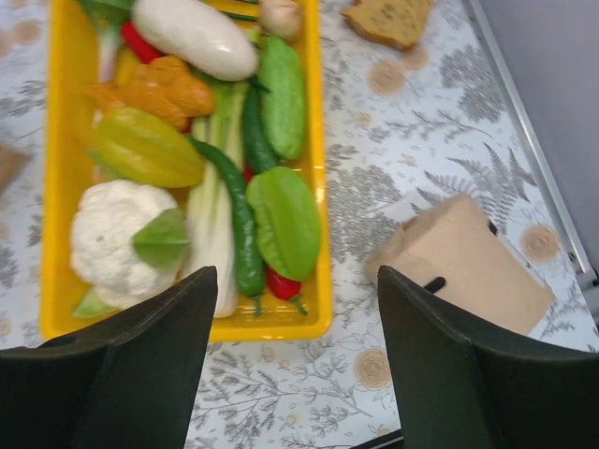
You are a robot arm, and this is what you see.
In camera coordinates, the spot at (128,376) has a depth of 7 centimetres.
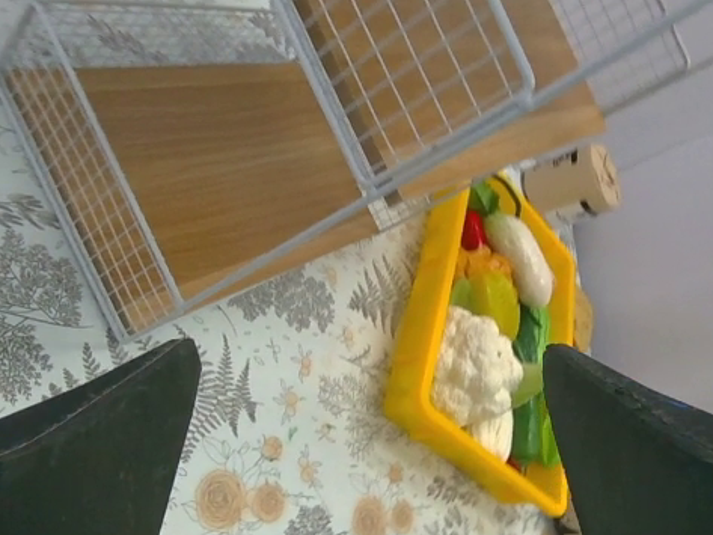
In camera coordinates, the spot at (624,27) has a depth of 78 centimetres.
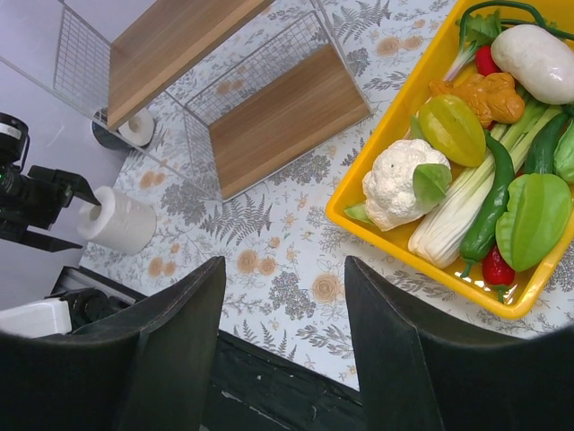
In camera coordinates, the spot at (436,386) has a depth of 6 centimetres.
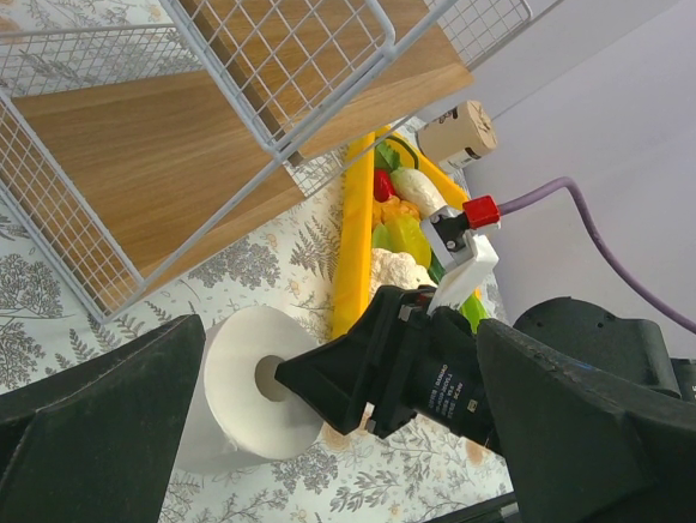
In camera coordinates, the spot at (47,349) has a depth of 33 centimetres.
